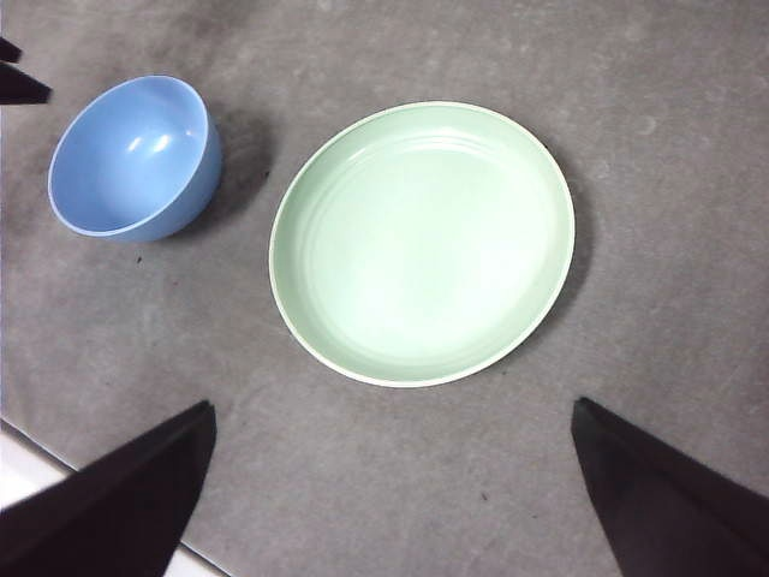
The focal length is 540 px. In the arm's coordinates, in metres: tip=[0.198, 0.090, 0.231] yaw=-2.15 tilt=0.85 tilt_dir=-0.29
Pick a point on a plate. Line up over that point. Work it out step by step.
Plate: at (421, 241)
Going straight down, the gripper lands at: (505, 490)
Error right in the image: about -0.043 m
Error up in the image: about 0.158 m
Image right, in the arm's axes = (cos(yaw), sin(yaw)) = (cos(-2.15), sin(-2.15)) = (-0.547, -0.837)
Image up, in the arm's axes = (-sin(yaw), cos(yaw)) = (0.837, -0.547)
Move = error right * image right + error up * image up = -0.043 * (-0.547, -0.837) + 0.158 * (0.837, -0.547) = (0.156, -0.050) m
Goal = tip + move = (0.198, 0.090) + (0.156, -0.050) = (0.354, 0.040) m
Length of the move = sqrt(0.156^2 + (-0.050)^2) = 0.164 m
Already lined up (within 0.02 m)? 0.164 >= 0.02, so no
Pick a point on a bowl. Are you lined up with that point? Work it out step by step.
Bowl: at (133, 158)
Going straight down, the gripper lands at: (505, 490)
Error right in the image: about -0.280 m
Error up in the image: about 0.260 m
Image right, in the arm's axes = (cos(yaw), sin(yaw)) = (cos(-2.15), sin(-2.15)) = (-0.547, -0.837)
Image up, in the arm's axes = (-sin(yaw), cos(yaw)) = (0.837, -0.547)
Move = error right * image right + error up * image up = -0.280 * (-0.547, -0.837) + 0.260 * (0.837, -0.547) = (0.371, 0.092) m
Goal = tip + move = (0.198, 0.090) + (0.371, 0.092) = (0.569, 0.182) m
Length of the move = sqrt(0.371^2 + 0.092^2) = 0.382 m
Lined up (within 0.02 m)? 0.382 >= 0.02, so no
